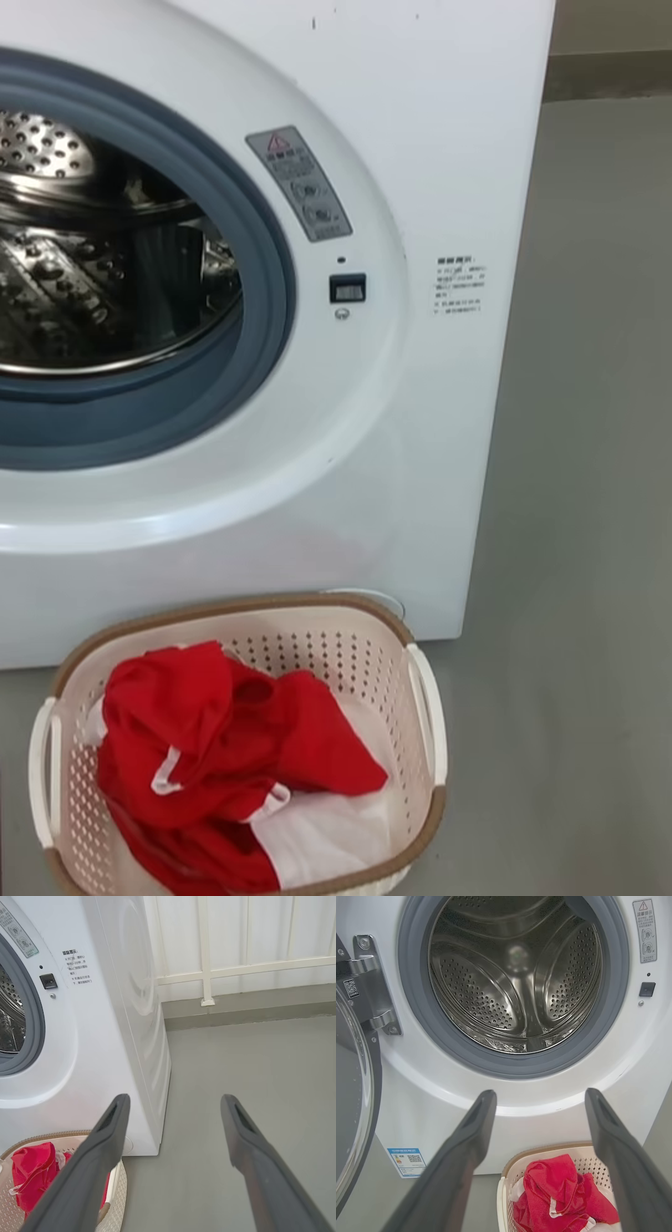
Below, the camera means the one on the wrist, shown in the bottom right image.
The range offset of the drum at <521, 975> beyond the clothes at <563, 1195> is 8.0 inches.
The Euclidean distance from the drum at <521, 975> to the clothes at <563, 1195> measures 20.3 inches.
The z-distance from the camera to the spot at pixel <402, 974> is 13.6 inches.
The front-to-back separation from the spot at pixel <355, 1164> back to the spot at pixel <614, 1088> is 6.6 inches.
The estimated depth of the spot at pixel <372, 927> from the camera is 12.4 inches.
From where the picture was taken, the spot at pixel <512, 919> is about 19.3 inches away.
